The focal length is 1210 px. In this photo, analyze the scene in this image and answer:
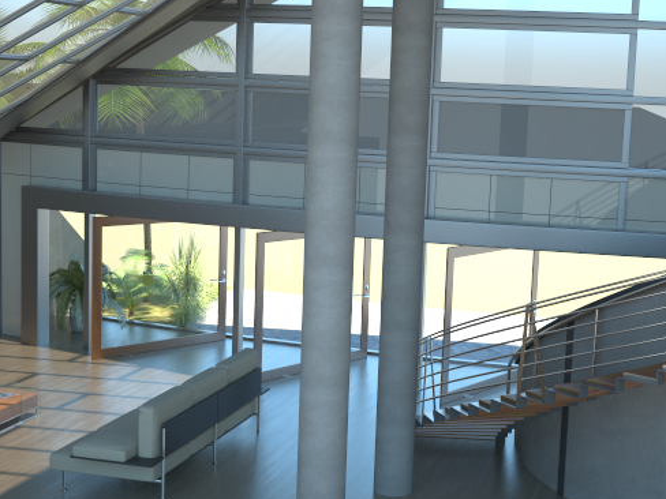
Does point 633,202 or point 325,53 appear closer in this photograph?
point 325,53

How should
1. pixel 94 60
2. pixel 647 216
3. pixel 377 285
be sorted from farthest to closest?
pixel 377 285
pixel 94 60
pixel 647 216

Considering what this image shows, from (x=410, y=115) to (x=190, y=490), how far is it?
4129 millimetres

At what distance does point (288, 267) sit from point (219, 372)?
3647mm

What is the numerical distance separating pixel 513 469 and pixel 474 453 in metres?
0.64

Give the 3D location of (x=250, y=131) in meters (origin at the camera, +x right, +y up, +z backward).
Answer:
(-1.07, 1.55, -15.97)

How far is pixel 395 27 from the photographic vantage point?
11.1 m

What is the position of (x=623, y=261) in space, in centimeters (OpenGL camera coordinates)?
(690, -27, -2842)

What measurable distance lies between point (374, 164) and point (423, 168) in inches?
165

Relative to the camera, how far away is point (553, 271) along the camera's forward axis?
26.3 metres

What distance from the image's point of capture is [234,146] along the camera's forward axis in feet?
52.6

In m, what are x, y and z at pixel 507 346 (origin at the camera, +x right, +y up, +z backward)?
(2.33, -1.31, -16.09)

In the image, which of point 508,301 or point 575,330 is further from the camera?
point 508,301

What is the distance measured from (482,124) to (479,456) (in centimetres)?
428

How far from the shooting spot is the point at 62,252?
1996 cm

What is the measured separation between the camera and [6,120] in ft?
55.3

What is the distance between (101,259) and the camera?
658 inches

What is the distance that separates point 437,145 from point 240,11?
3128mm

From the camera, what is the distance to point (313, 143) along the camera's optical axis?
8.98 m

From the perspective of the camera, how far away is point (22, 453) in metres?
12.7

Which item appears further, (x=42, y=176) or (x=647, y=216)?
(x=42, y=176)

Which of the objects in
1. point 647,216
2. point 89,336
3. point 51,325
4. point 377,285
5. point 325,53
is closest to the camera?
point 325,53

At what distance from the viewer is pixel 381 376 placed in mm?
11521
